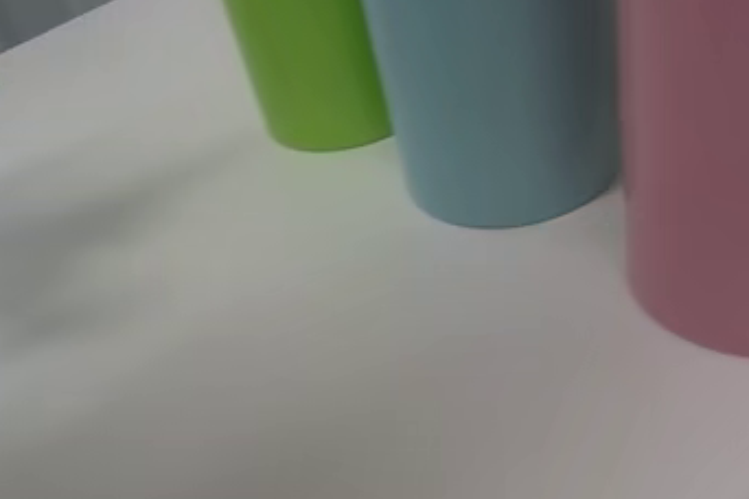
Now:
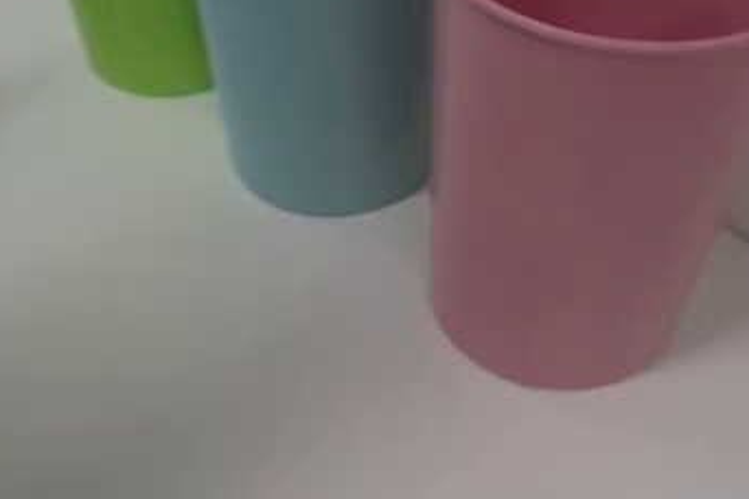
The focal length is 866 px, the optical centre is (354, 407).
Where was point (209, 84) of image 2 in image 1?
[386, 129]
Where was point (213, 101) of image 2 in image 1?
[390, 144]
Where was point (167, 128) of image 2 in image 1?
[345, 174]
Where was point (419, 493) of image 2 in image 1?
[644, 471]
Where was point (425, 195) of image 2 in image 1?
[617, 192]
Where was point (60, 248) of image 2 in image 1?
[249, 284]
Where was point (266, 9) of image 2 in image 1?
[439, 8]
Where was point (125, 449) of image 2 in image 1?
[322, 453]
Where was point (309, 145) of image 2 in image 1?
[489, 149]
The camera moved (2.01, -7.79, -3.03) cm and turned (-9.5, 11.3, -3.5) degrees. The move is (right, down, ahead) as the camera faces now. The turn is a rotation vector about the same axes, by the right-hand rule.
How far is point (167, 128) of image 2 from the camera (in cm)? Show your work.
Same point in image 1: (345, 174)
Lens distortion: small
Corrected for the turn = (345, 174) rotated by (9.5, -11.3, 3.5) degrees = (186, -2)
Shift in y = -2 - 128 = -130 px
Pixels from centre = -2 - 407 = -409 px
Depth = (focal length · move down - pixels from centre · move ahead) / shift = (866 · (-7.79) - (-409) · (-3.03)) / (-130) = (-6746.14 - 1239.27) / (-130) = -7985.41 / (-130) = 61.4 cm
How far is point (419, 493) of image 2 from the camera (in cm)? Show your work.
Same point in image 1: (644, 471)
Lens distortion: small
Corrected for the turn = (644, 471) rotated by (9.5, -11.3, 3.5) degrees = (464, 339)
Shift in y = 339 - 493 = -154 px
Pixels from centre = 339 - 407 = -68 px
Depth = (focal length · move down - pixels from centre · move ahead) / shift = (866 · (-7.79) - (-68) · (-3.03)) / (-154) = (-6746.14 - 206.04) / (-154) = -6952.18 / (-154) = 45.1 cm
